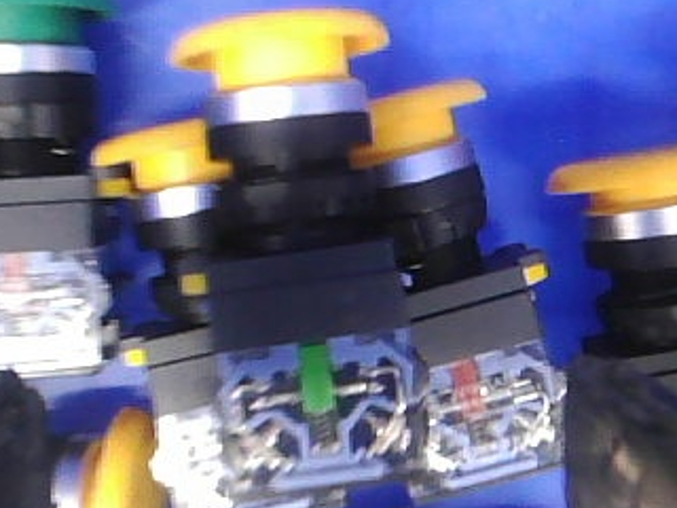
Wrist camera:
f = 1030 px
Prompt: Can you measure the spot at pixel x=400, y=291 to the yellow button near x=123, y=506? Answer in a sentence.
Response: The direct distance between the spot at pixel x=400, y=291 and the yellow button near x=123, y=506 works out to 2.7 inches.

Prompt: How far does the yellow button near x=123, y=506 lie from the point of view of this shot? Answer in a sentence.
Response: The yellow button near x=123, y=506 appears at a camera distance of 7.6 inches.

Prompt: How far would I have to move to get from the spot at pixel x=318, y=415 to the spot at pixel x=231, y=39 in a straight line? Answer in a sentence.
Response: The spot at pixel x=318, y=415 and the spot at pixel x=231, y=39 sit about 2.5 inches from each other.

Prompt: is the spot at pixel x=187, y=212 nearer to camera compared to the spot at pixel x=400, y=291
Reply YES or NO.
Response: NO

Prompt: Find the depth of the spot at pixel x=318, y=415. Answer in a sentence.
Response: Relative to the camera, the spot at pixel x=318, y=415 sits at a depth of 6.7 inches.

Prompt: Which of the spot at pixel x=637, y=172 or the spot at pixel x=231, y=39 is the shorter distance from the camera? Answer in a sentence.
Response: From the camera's viewpoint, the closer of the spot at pixel x=637, y=172 and the spot at pixel x=231, y=39 is the spot at pixel x=231, y=39.

